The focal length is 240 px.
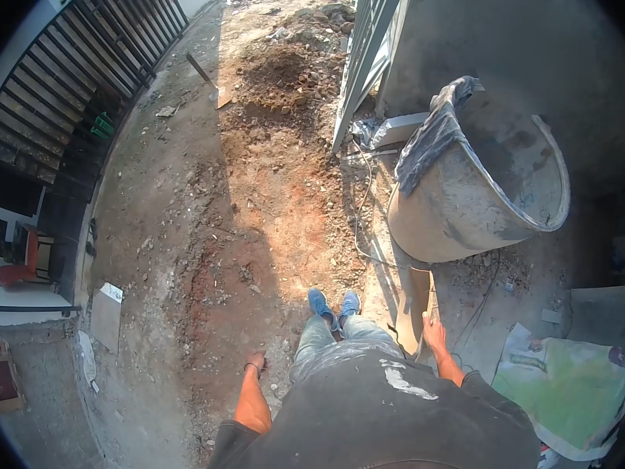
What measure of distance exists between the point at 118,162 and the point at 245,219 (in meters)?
1.38

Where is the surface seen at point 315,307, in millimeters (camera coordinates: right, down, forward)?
(18, 420, 1348)

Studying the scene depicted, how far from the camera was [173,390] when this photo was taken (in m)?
1.26

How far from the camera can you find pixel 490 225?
1.911 feet

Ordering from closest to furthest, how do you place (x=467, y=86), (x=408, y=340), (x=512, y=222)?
1. (x=512, y=222)
2. (x=467, y=86)
3. (x=408, y=340)

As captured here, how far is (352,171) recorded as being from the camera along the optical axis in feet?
5.11

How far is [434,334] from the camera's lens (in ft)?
1.87

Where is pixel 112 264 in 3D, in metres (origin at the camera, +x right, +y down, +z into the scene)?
(-1.599, 0.223, 1.410)

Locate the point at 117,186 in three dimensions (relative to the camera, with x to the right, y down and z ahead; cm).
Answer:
(-164.5, -41.4, 149.9)

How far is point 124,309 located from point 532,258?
311.3 centimetres

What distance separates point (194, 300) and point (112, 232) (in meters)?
0.96

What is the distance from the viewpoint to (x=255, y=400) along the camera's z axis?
42.2cm

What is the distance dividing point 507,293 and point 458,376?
49.77 inches

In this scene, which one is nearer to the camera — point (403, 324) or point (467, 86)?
point (467, 86)

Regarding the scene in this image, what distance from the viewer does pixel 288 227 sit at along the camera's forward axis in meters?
1.56

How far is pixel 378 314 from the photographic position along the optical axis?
1.30m

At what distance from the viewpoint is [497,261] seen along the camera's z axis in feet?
4.08

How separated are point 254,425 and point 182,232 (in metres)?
1.43

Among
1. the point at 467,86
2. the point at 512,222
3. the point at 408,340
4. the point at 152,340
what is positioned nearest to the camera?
the point at 512,222

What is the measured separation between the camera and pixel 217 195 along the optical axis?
1601 millimetres

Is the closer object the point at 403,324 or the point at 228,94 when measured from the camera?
the point at 403,324

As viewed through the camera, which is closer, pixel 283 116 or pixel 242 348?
pixel 242 348

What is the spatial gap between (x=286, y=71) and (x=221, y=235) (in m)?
1.45
